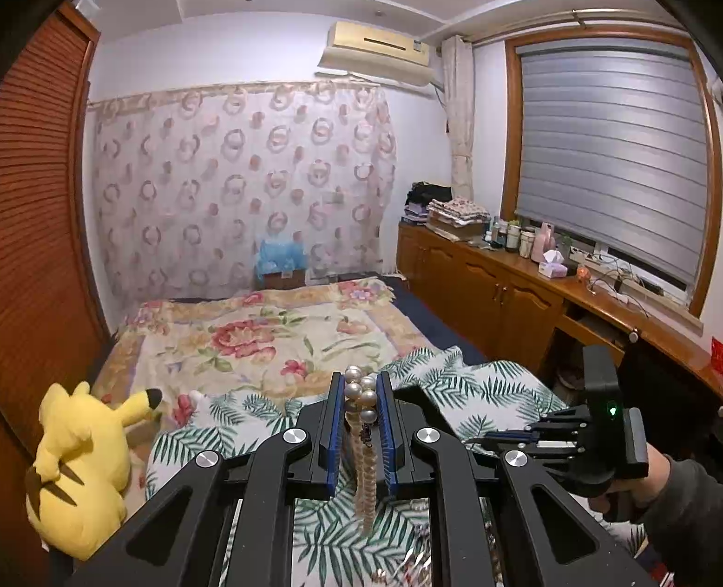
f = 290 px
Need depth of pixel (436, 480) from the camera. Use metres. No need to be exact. That's 0.06 m.
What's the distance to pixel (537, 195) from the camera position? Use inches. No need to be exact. Maybe 62 in.
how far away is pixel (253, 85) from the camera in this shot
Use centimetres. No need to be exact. 149 cm.
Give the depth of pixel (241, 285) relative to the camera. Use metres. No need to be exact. Roughly 2.01 m from the viewpoint.
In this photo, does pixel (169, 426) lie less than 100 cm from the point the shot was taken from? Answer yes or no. Yes
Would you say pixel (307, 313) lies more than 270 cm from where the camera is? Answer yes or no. No
